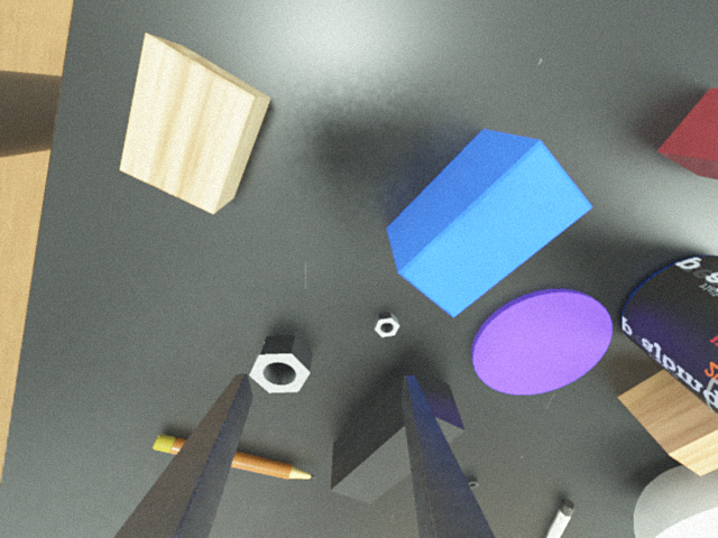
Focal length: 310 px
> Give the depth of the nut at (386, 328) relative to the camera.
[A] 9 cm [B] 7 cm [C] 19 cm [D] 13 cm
C
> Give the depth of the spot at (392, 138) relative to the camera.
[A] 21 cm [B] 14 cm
B
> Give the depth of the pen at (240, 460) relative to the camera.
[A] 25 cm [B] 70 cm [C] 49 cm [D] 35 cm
A
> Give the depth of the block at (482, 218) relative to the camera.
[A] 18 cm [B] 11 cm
B
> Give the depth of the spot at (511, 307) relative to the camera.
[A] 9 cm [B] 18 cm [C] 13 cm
B
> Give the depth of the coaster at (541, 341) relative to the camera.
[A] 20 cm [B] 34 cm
A
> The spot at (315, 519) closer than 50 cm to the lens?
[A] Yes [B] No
A
